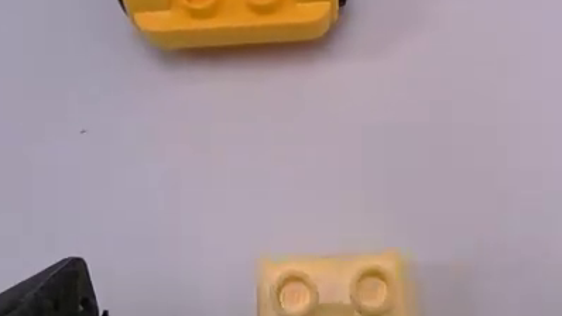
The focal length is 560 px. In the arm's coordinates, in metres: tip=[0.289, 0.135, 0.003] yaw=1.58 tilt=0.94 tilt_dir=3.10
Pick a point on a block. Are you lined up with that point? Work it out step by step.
Block: pixel (335, 313)
Going straight down, the gripper lands at: (360, 301)
Offset right in the picture ≈ -0.005 m
Offset up in the picture ≈ -0.003 m
Picture right, in the arm's axes = (cos(yaw), sin(yaw)) = (cos(1.58), sin(1.58)) = (-0.009, 1.000)
Picture up, in the arm's axes = (-sin(yaw), cos(yaw)) = (-1.000, -0.009)
Move = offset right · picture right + offset up · picture up = -0.005 · (-0.009, 1.000) + (-0.003) · (-1.000, -0.009) = (0.003, -0.005) m
Goal = tip + move = (0.289, 0.135) + (0.003, -0.005) = (0.292, 0.130) m
Distance to move = √(0.003² + (-0.005)²) = 0.006 m
Lined up (within 0.02 m)? 0.006 < 0.02, so yes
